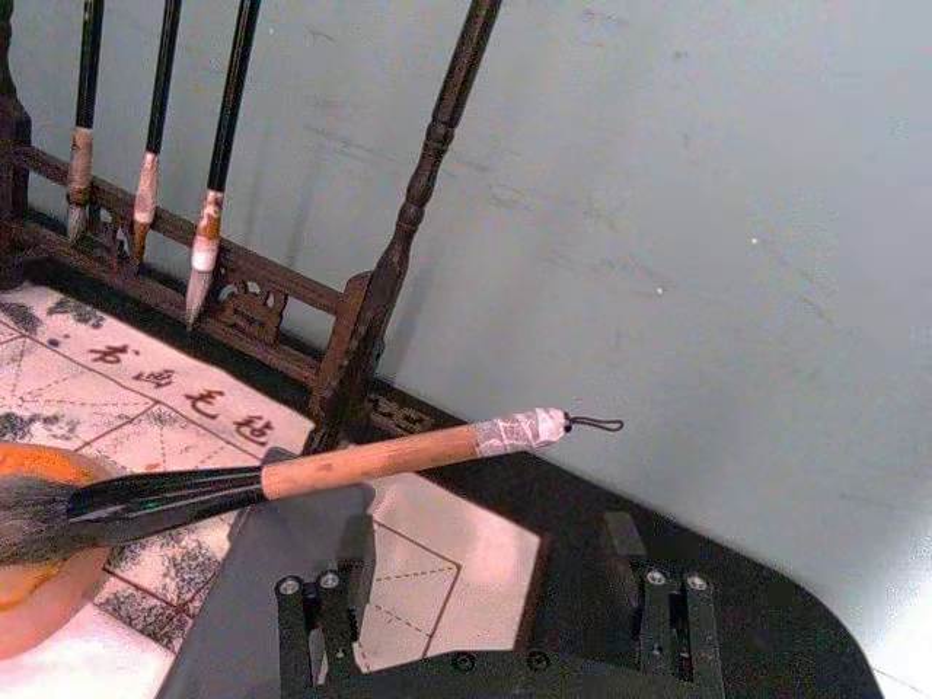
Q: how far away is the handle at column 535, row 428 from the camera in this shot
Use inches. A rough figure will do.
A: 8
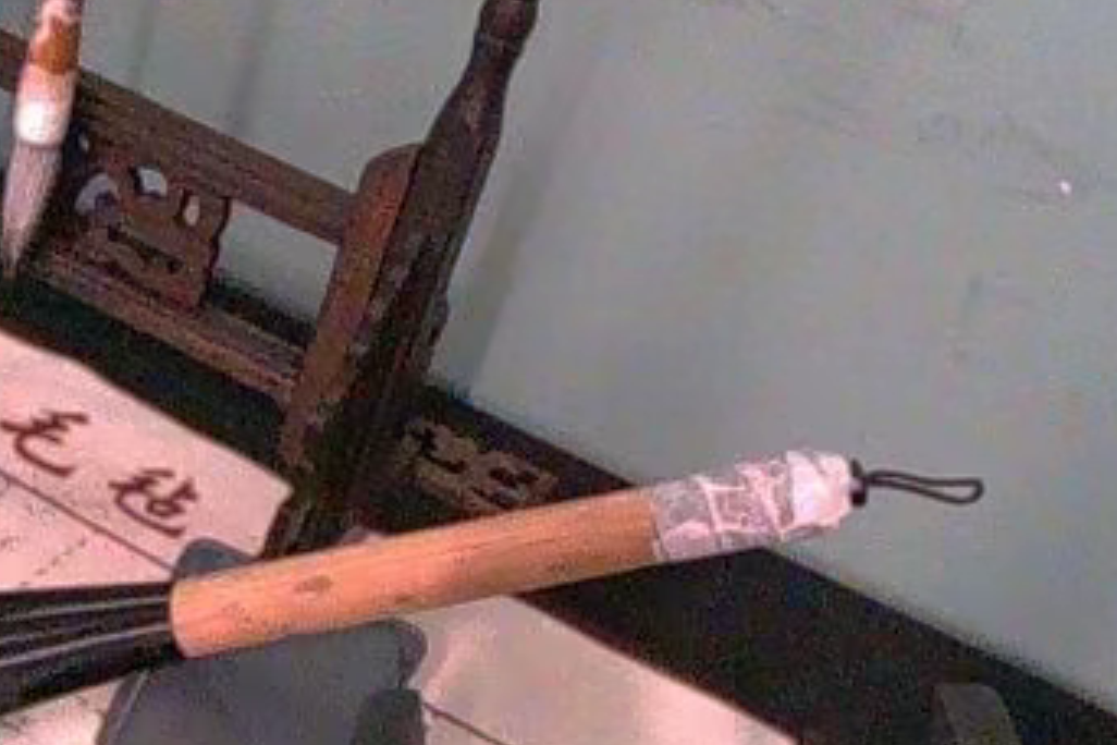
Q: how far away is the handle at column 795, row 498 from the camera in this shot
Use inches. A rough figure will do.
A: 8
